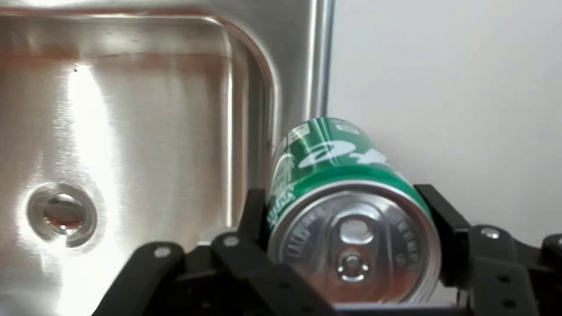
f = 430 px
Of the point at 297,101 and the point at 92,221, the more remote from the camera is the point at 92,221.
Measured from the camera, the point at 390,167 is six inches away.
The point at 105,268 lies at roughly sixteen inches from the camera.
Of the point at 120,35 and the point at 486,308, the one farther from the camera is the point at 120,35.
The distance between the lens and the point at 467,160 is eleven inches.
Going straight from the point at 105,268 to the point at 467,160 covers thirteen inches.
